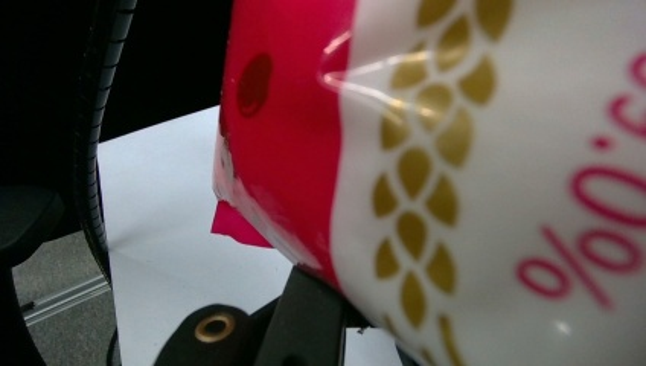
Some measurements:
Q1. Distance from camera: which is greater, the surface at column 51, row 223 or the surface at column 111, row 179?
A1. surface at column 111, row 179

Q2. What is the depth value of the surface at column 198, row 211 in cm? Digits only.
A2. 27.0

Q3. Checking: how far is the surface at column 51, row 223 from the surface at column 28, row 269 in cm? Digits only.
A3. 124.3

